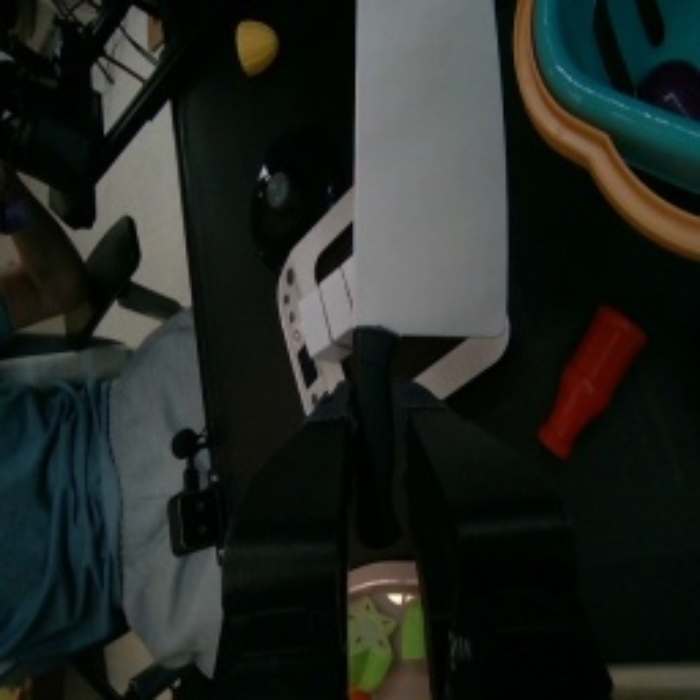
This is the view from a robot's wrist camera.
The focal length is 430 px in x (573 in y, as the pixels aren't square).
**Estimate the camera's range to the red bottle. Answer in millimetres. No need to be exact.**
The red bottle sits about 251 millimeters away.

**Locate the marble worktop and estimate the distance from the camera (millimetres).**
I can't tell, because I don't see any marble worktop.

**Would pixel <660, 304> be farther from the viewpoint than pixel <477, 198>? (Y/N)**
Y

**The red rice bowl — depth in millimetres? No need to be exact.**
This photo doesn't show any red rice bowl.

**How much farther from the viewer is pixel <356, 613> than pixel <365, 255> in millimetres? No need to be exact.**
203 millimeters farther.

